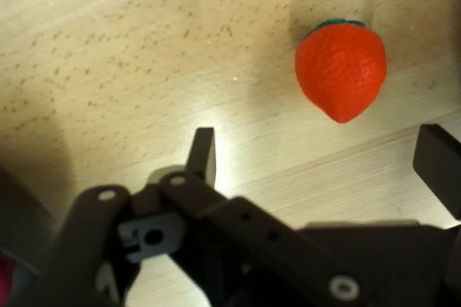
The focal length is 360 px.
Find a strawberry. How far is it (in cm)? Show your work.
Pixel: (341, 68)
Edges: (311, 102), (371, 30)
Span in pixels = √((371 − 311)² + (102 − 30)²) = 94 px
True span ≈ 4.3 cm
Distance from the camera = focal length × true span / span in pixels = 360 × 4.3 / 94 = 16.5 cm
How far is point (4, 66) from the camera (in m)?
0.180
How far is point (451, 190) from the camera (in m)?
0.131
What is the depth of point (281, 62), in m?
0.198
